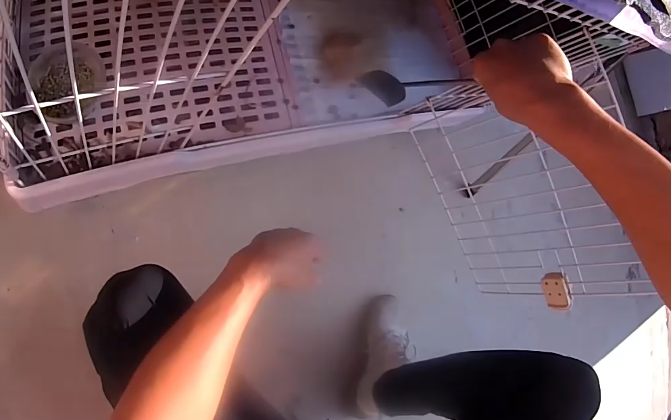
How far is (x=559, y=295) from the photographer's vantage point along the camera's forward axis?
26.33 inches

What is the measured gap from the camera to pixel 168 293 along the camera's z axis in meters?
0.41

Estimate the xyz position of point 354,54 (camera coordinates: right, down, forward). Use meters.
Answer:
(0.035, -0.311, 0.797)

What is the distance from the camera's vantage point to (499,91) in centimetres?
34.2

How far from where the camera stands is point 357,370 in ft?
2.79

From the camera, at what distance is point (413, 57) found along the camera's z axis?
2.898ft

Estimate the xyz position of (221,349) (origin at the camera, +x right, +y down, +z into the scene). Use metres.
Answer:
(-0.108, 0.129, 0.364)

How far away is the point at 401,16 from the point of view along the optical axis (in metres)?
0.88

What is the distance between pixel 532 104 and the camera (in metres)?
0.31

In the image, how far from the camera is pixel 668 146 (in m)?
2.20

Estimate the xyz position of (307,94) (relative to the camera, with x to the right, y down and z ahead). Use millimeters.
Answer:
(-52, -211, 743)

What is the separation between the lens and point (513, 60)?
0.33 metres
